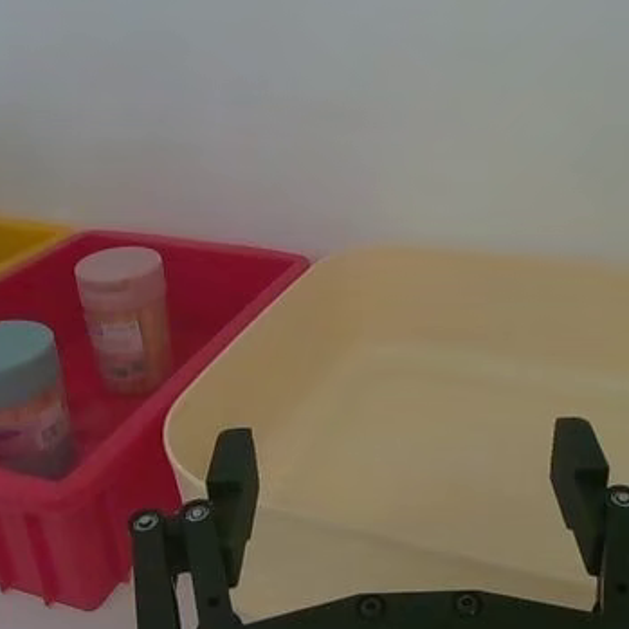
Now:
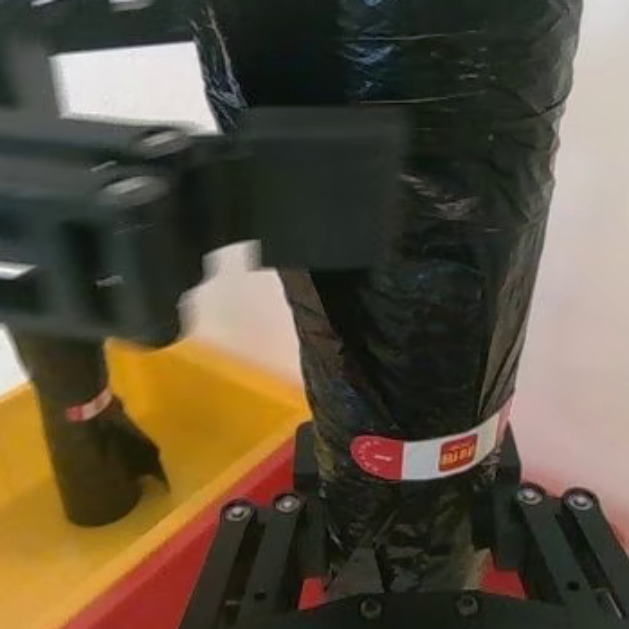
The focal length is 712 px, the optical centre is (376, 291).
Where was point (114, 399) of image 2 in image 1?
out of view
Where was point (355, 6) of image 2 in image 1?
moved
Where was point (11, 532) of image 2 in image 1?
out of view
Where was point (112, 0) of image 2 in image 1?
out of view
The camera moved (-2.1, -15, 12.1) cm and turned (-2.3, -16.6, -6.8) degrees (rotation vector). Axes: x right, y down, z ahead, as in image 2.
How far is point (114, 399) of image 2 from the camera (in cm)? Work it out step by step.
Same point in image 1: out of view, so can't triangulate
Depth by eye ≈ 40.8 cm
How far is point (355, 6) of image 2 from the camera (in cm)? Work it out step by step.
Same point in image 1: it moved, so can't triangulate
Depth by eye ≈ 7.9 cm
